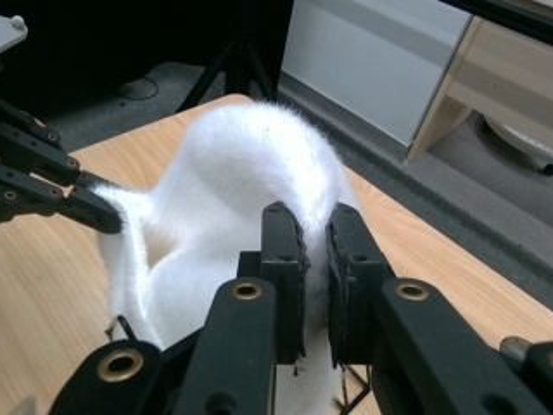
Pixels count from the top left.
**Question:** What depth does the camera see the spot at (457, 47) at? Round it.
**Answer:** The camera is 121 centimetres from the spot at (457, 47).

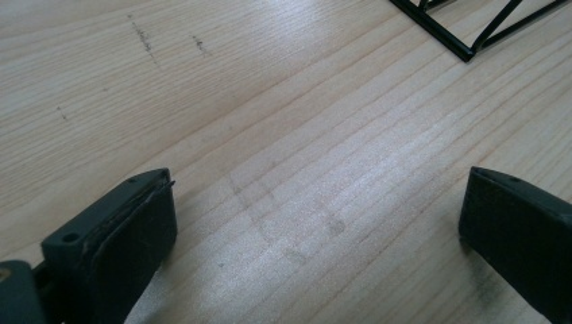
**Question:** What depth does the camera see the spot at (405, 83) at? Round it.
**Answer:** The camera is 13 centimetres from the spot at (405, 83).

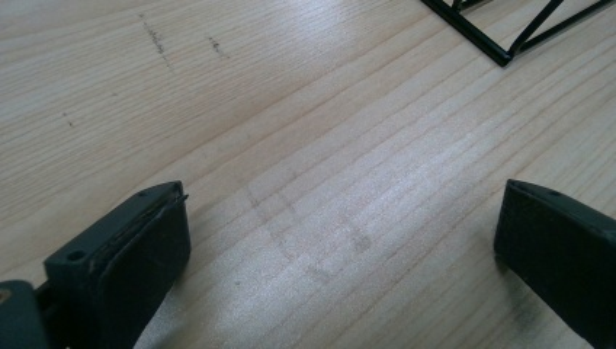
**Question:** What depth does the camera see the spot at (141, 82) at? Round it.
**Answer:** The camera is 13 centimetres from the spot at (141, 82).

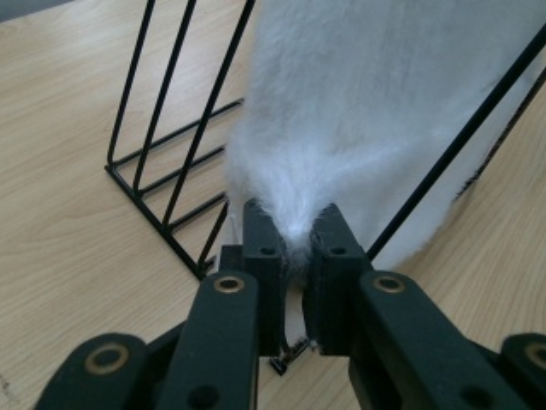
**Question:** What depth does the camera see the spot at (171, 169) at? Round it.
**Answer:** The camera is 24 centimetres from the spot at (171, 169).

